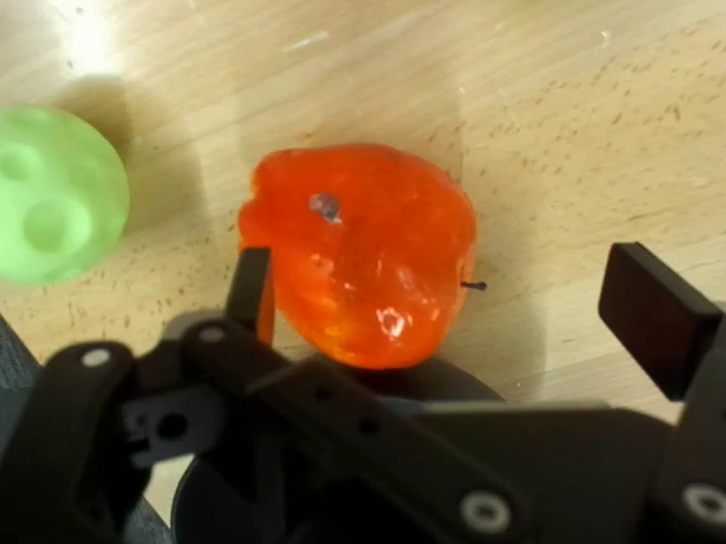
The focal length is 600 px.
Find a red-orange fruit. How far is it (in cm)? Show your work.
Location: (360, 254)
Opposite edges: (240, 209), (460, 289)
Size in the image = √((460 − 240)² + (289 − 209)²) = 234 px
Physical size ≈ 7.6 cm
Depth = focal length × physical size / size in the image = 600 × 7.6 / 234 = 19.5 cm
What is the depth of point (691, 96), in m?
0.218
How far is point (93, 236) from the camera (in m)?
0.219
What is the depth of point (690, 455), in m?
0.074
